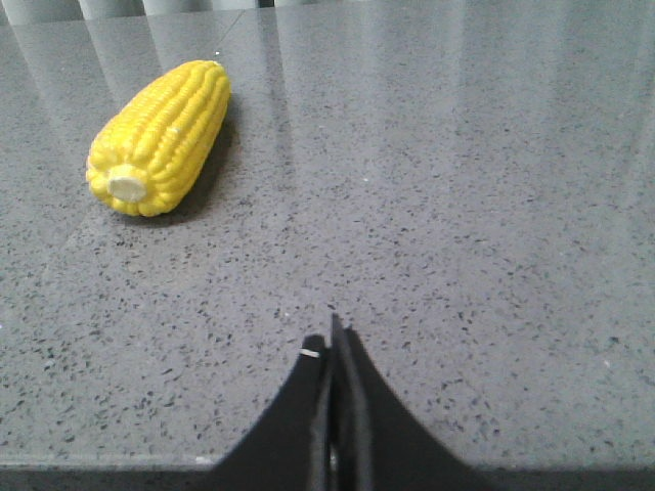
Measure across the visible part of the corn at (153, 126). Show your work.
Actual size ≈ 5.1 cm
Edge pixels: (127, 104), (202, 167)
Size in the image = √((202 - 127)² + (167 - 104)²) = 98 px
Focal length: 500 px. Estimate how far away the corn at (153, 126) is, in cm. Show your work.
Depth = focal length · actual size / size in the image = 500 · 5.1 / 98 = 26.0 cm
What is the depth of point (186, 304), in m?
0.206
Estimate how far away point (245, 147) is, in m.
0.324
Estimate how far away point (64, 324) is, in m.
0.201
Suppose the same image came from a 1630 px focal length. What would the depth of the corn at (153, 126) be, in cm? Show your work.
Depth = focal length · actual size / size in the image = 1630 · 5.1 / 98 = 84.8 cm
